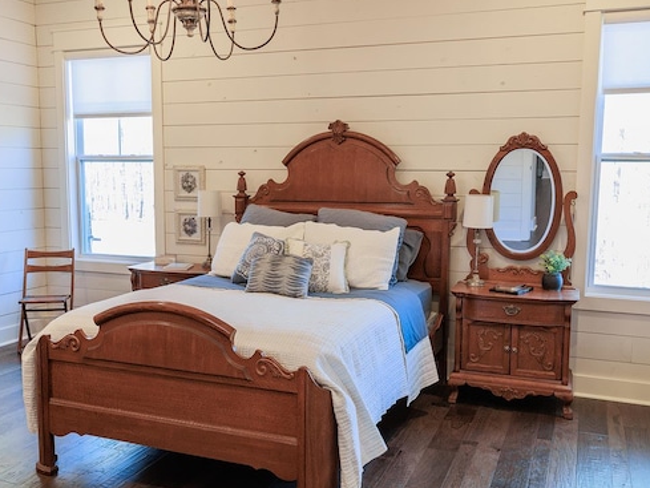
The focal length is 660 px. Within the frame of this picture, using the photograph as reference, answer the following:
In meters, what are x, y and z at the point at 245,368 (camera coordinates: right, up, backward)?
(-0.31, -0.49, -2.57)

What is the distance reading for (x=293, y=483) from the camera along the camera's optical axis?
2.93 metres

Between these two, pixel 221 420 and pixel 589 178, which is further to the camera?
pixel 589 178

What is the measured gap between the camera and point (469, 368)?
12.8 feet

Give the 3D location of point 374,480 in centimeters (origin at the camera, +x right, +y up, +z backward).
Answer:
(22, -105, -294)

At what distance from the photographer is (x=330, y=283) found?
3.68 meters

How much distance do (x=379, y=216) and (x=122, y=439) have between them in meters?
2.09

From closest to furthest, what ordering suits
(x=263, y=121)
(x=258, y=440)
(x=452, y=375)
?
1. (x=258, y=440)
2. (x=452, y=375)
3. (x=263, y=121)

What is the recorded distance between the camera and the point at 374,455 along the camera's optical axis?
267cm

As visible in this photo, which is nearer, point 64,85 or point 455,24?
point 455,24

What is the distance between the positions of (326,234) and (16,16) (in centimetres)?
324

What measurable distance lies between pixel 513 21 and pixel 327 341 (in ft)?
8.23

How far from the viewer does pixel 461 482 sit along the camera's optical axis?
2.95 m

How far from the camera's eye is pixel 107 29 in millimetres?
5063

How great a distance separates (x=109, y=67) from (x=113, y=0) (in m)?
0.51

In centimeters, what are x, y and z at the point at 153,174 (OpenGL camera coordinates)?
(-135, 54, -513)

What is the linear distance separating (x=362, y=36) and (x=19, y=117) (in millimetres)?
2858

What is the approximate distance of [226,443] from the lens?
2.63m

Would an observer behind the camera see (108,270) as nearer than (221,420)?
No

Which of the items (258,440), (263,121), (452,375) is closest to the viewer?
(258,440)

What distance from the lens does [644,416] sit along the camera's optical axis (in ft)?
12.4

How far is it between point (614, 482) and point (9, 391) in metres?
3.43

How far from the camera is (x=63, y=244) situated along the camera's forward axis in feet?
17.9
